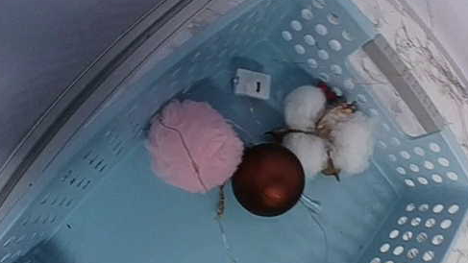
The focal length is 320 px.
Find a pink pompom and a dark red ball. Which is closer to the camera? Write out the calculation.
Pink pompom: at (190, 143), depth ≈ 17.8 cm
Dark red ball: at (270, 177), depth ≈ 20.1 cm
Comparison: 17.8 < 20.1
Closer: pink pompom
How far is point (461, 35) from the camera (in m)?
0.337
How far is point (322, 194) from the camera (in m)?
0.258
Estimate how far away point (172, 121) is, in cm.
18.2
